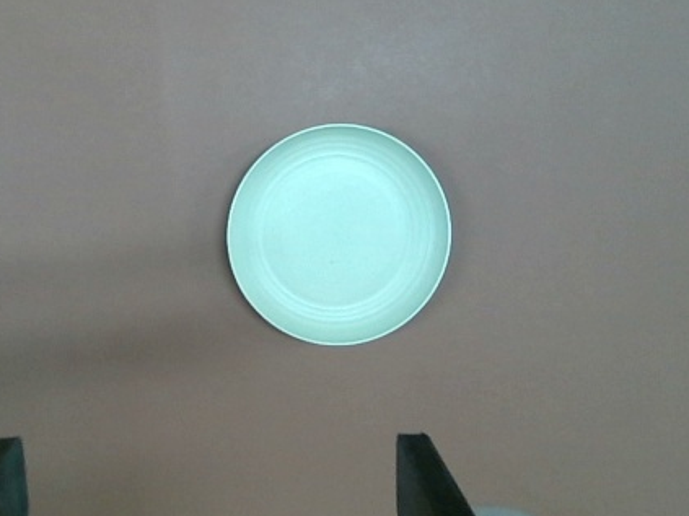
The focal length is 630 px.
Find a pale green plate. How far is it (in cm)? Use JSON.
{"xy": [337, 222], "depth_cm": 64.4}
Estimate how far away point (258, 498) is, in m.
0.683
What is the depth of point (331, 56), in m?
0.630
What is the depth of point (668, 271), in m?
0.646
